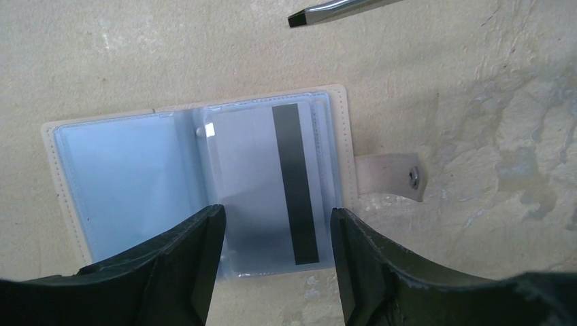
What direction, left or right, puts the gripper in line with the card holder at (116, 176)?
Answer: left
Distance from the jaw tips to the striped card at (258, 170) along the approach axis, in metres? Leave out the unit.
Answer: 0.018
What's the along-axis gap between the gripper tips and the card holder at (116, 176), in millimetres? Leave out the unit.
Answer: 14
